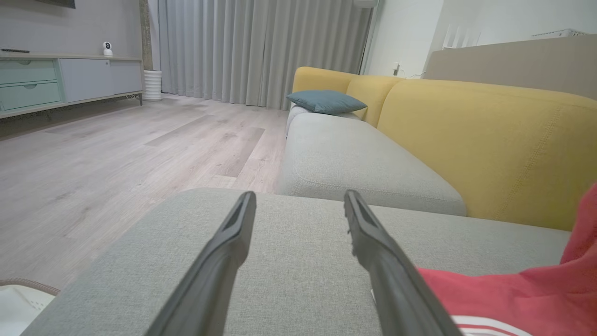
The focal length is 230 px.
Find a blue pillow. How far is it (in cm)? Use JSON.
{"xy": [326, 101], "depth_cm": 168.7}
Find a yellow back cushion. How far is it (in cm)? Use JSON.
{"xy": [504, 138], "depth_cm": 63.2}
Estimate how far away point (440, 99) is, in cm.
96.5
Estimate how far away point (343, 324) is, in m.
0.23
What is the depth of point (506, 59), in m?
1.00
